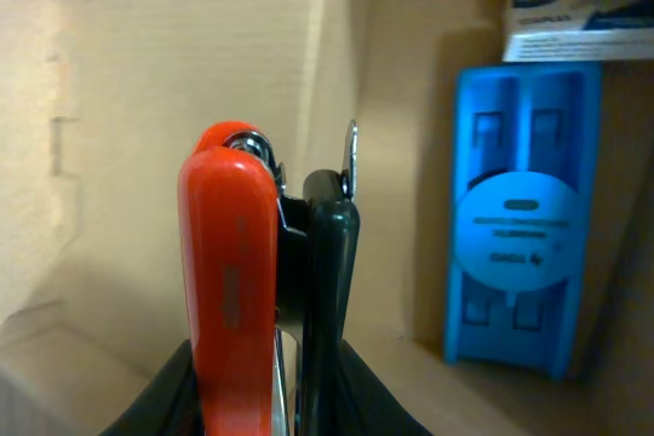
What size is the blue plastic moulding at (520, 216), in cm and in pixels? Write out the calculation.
Real size ≈ 14.3 cm
Opposite edges: (512, 363), (530, 65)
Size in pixels = √((530 - 512)² + (363 - 65)²) = 299 px
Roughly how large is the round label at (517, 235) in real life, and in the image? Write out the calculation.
Real size ≈ 5.4 cm
Opposite edges: (517, 172), (517, 291)
Size in pixels = 291 - 172 = 119 px
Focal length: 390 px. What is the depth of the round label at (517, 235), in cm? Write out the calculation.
Depth = focal length · real size / size in pixels = 390 · 5.4 / 119 = 17.7 cm
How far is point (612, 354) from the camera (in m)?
0.171
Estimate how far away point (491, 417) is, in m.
0.175
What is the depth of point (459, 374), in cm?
20.1
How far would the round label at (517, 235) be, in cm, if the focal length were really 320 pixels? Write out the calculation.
Depth = focal length · real size / size in pixels = 320 · 5.4 / 119 = 14.5 cm
